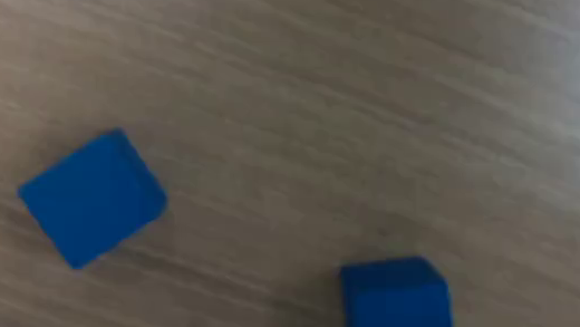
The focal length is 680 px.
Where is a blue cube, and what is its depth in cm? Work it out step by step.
Location: (99, 195)
Edge pixels: (45, 231), (144, 165)
Size in the image = √((144 - 45)² + (231 - 165)²) = 119 px
Actual size ≈ 3.1 cm
Distance from the camera = focal length · actual size / size in the image = 680 · 3.1 / 119 = 17.7 cm
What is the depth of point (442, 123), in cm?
20.4
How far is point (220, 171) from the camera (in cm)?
20.0
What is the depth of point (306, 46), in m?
0.199
